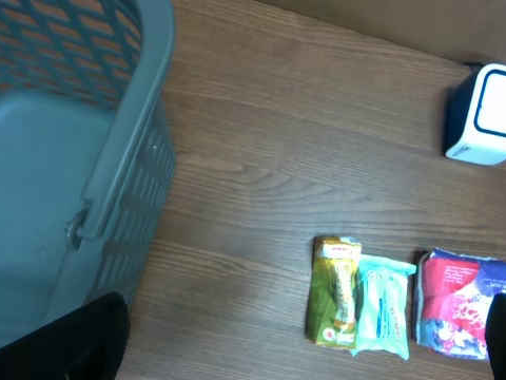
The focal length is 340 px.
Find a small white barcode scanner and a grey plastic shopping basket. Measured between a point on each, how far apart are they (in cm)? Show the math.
Small white barcode scanner: at (491, 101), depth ≈ 46.3 cm
Grey plastic shopping basket: at (70, 152), depth ≈ 42.4 cm
Offset across the image ≈ 55.3 cm
Depth offset = 46.3 - 42.4 = 3.9 cm
Total distance = √(offset across the image² + depth offset²) = √(55.3² + 3.9²) = 55.4 cm
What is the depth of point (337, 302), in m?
0.417
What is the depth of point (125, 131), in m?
0.182
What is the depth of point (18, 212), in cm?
40.5
